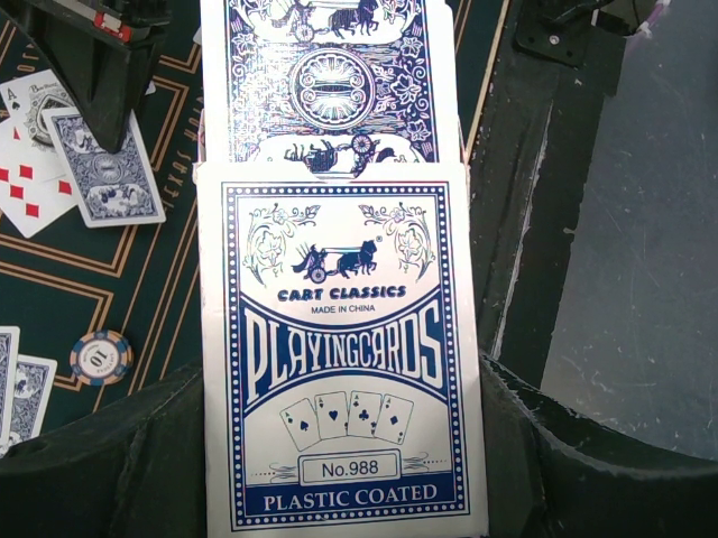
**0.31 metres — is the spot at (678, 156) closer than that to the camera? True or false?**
False

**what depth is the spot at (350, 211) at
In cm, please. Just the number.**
11.5

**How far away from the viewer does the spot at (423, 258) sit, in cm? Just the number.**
11.5

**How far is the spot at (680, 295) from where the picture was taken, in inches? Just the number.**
17.5

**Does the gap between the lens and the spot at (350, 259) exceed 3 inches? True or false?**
True

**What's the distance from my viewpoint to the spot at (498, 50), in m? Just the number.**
0.456

